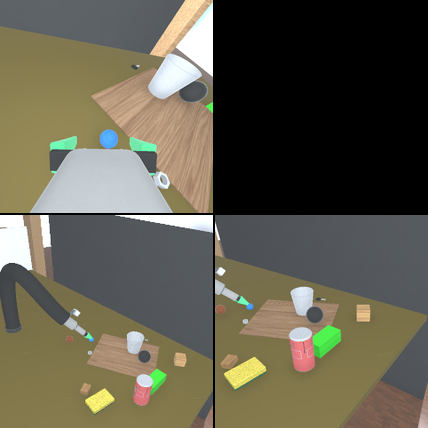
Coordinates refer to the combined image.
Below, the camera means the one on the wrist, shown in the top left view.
Based on this photo, what's the distance between the nut near [163, 179] and the spot at [193, 178], in millimetres?

67 millimeters

what is distance of the key near [135, 67] to the camera
(in millimetres)

372 millimeters

How far away does the cup near [173, 76] sit from the point where this was shot, in millimetres?

242 millimeters

Estimate how far from the lens the nut near [163, 179] is. (in millimetres)

164 millimeters

